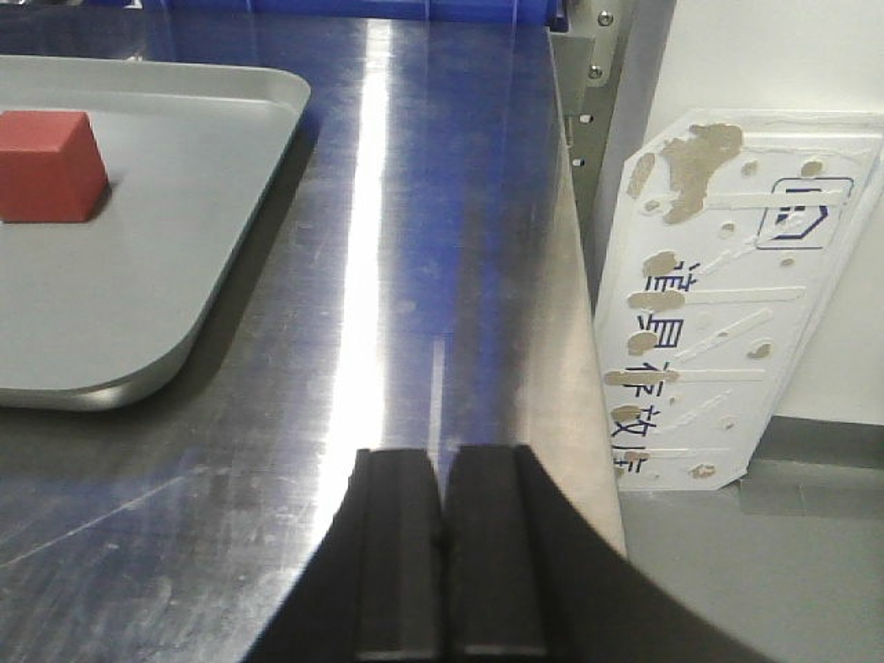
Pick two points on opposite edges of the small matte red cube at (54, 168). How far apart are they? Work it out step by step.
True span ~ 4.8 cm
Edge pixels: (54, 111), (54, 223)
Span in pixels = 223 - 111 = 112 px
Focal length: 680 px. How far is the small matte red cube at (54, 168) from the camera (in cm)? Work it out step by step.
Depth = focal length * true span / span in pixels = 680 * 4.8 / 112 = 29.1 cm
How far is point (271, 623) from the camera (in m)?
0.074
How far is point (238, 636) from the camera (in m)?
0.176
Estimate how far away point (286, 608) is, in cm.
7.6
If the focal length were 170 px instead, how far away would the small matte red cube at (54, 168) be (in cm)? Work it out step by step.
Depth = focal length * true span / span in pixels = 170 * 4.8 / 112 = 7.3 cm
